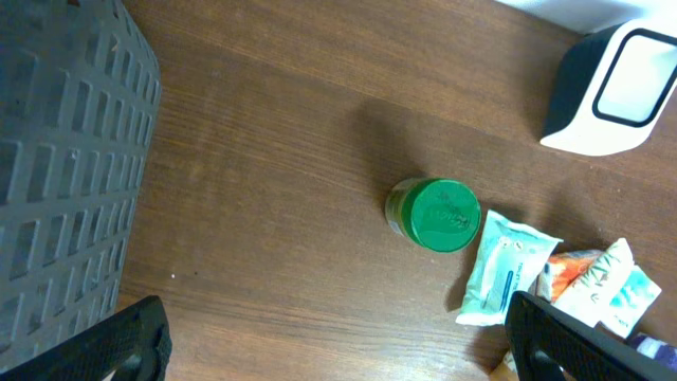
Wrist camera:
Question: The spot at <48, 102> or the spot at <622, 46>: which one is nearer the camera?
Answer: The spot at <48, 102>.

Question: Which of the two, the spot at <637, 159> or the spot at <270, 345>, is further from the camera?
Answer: The spot at <637, 159>.

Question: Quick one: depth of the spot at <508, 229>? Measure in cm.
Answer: 38.0 centimeters.

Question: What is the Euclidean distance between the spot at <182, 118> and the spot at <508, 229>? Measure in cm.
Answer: 36.7 centimeters.

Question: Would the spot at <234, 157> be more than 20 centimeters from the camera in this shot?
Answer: Yep.

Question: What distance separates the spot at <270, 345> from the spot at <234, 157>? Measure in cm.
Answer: 20.4 centimeters.

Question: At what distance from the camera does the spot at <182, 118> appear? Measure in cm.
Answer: 34.5 centimeters.

